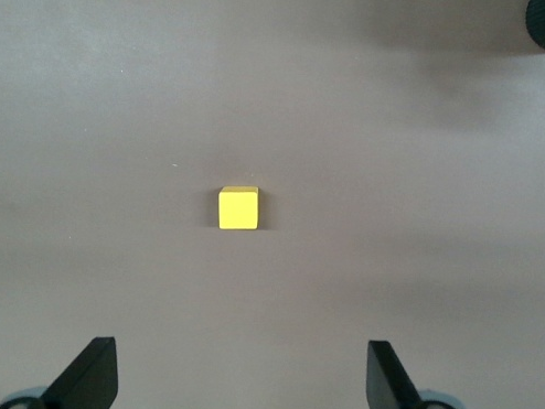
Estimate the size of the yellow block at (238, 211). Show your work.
Actual size ≈ 5.5 cm
Edge pixels: (238, 186), (238, 228)
Apparent size = 228 − 186 = 42 px
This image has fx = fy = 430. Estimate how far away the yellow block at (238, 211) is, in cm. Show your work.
Depth = focal length × actual size / apparent size = 430 × 5.5 / 42 = 56.3 cm
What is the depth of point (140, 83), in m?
0.577
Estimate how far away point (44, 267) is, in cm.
62.6
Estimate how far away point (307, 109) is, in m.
0.583
